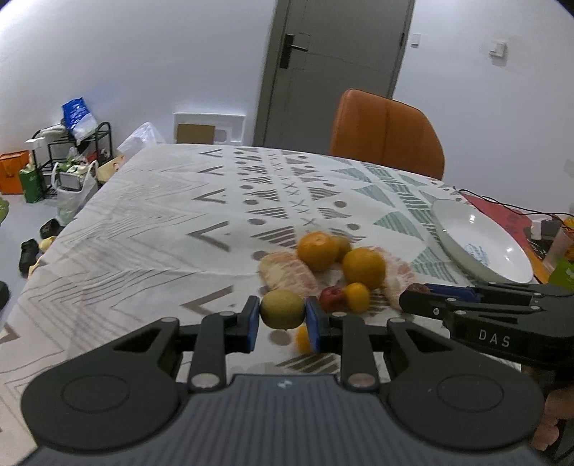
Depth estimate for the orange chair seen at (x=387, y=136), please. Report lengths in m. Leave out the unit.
0.822
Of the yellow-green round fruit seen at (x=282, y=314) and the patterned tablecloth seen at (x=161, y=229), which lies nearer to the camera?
yellow-green round fruit
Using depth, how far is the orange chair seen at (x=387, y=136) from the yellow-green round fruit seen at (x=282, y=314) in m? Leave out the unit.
0.869
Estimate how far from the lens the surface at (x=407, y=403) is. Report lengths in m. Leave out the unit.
0.048
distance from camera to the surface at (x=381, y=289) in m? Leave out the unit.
0.250
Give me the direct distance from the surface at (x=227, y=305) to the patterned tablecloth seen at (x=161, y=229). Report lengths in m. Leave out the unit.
0.118
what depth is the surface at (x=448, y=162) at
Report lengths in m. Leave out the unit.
1.139
